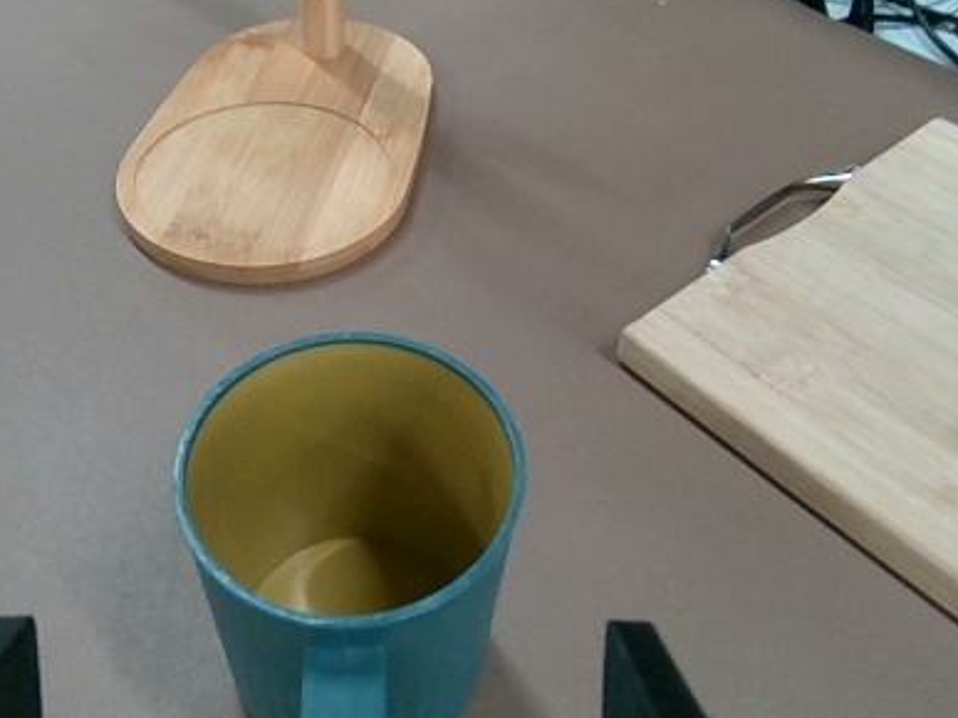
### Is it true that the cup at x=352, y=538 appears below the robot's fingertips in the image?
No.

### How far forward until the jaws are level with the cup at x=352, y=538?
15.3 cm ahead.

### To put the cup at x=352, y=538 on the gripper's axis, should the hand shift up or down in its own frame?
The gripper should go down.

